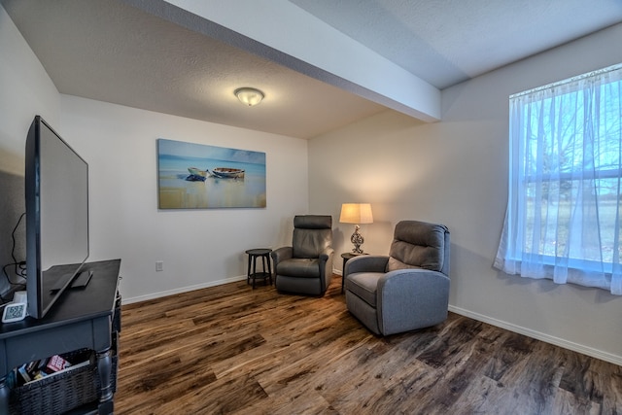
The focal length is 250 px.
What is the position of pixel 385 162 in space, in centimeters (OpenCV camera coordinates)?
(98, -59, 329)

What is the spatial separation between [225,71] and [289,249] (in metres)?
2.33

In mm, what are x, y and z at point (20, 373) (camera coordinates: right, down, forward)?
(-1286, 737, 1101)

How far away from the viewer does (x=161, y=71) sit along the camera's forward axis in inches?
85.0

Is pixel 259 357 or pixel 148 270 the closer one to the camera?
pixel 259 357

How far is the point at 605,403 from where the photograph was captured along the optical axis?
1444mm

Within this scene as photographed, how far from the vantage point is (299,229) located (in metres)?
3.78

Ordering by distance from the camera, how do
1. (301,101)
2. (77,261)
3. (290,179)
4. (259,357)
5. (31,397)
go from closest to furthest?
1. (31,397)
2. (77,261)
3. (259,357)
4. (301,101)
5. (290,179)

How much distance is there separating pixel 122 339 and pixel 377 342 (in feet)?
7.27

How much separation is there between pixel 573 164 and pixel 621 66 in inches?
27.2

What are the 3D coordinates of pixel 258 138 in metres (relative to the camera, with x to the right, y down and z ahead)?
(-0.84, -1.10, 3.96)

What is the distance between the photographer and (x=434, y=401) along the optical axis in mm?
1484

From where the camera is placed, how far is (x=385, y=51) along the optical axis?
2006 millimetres

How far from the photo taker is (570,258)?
6.32ft

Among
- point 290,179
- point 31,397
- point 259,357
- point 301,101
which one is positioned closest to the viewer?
point 31,397

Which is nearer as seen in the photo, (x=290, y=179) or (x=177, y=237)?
(x=177, y=237)

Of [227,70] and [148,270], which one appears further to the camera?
[148,270]

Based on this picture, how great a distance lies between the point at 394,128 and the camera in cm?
316

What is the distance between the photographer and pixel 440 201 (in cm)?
272

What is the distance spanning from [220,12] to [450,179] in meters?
2.48

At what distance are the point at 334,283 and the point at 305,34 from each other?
3.07 metres

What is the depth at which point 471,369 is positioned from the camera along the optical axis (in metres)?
1.75

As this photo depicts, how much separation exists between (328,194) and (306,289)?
1688 mm
